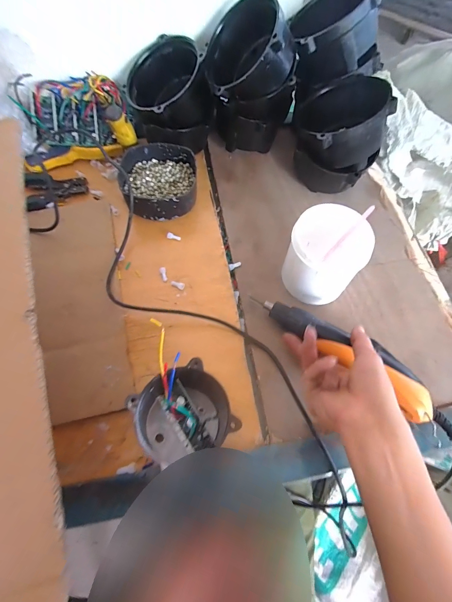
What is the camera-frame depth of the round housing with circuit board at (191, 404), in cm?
34.2
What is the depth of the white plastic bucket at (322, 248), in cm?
41.5
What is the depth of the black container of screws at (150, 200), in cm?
50.4
